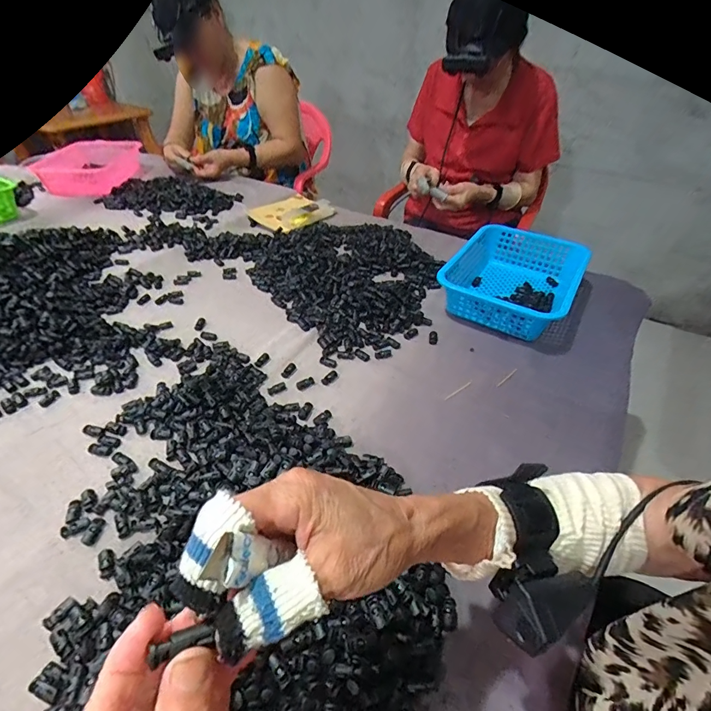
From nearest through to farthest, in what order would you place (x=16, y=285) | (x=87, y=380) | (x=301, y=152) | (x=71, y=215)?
(x=87, y=380) < (x=16, y=285) < (x=71, y=215) < (x=301, y=152)

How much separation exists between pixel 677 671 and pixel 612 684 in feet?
0.280

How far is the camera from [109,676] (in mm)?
155

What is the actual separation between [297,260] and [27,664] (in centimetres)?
69.7

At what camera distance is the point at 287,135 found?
49.98 inches

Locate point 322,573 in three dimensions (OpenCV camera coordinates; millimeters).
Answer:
(-14, 95, 175)

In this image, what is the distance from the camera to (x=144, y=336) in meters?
0.681

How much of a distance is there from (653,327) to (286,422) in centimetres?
186.1

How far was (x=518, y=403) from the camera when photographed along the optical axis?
595mm

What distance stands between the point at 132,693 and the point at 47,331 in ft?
2.207

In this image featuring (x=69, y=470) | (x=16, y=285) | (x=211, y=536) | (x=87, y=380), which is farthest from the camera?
(x=16, y=285)

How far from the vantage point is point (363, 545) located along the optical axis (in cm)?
18.8

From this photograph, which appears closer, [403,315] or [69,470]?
[69,470]

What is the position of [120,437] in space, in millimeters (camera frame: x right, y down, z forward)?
(-314, 109, 535)

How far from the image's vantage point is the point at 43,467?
495 millimetres

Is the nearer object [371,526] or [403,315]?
[371,526]

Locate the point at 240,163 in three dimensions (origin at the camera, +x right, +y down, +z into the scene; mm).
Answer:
(-354, -592, 1233)

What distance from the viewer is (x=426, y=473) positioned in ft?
1.666

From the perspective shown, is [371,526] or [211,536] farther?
[371,526]

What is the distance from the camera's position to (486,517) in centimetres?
24.7

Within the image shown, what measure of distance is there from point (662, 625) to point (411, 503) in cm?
21.3

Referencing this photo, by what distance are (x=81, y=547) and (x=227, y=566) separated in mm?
372

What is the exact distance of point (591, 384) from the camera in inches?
25.47
